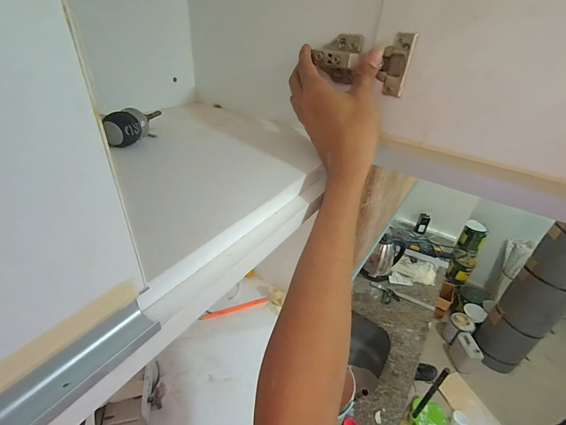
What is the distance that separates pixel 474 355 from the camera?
2.156 metres

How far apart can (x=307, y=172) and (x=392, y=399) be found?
1.094 m

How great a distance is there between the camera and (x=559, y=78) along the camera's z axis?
0.268 metres

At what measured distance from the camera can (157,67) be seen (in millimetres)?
515

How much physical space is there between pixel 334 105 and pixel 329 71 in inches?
4.26

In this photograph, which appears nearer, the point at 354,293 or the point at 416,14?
the point at 416,14

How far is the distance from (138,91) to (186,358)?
0.468 metres

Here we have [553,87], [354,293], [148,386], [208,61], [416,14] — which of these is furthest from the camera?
[354,293]

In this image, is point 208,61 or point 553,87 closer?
point 553,87

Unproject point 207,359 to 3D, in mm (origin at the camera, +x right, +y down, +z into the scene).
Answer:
(-132, 254, 502)

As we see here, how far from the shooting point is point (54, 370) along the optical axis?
0.141 m

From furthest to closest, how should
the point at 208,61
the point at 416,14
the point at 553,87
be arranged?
the point at 208,61 > the point at 416,14 > the point at 553,87

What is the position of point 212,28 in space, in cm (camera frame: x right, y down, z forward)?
(-11.2, -29.2, 46.3)

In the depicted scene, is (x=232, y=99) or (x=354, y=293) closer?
(x=232, y=99)

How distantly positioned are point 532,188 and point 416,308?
134.4 centimetres

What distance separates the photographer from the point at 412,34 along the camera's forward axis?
30.6 centimetres

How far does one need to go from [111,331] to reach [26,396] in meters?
0.041

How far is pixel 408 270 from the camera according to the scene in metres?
1.639

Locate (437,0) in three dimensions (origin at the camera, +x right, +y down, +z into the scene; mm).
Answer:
(151, -208, 289)

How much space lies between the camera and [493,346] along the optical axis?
2143mm

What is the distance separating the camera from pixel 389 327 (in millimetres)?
1347

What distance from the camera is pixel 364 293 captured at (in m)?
1.564

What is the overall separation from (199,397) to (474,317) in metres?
2.644
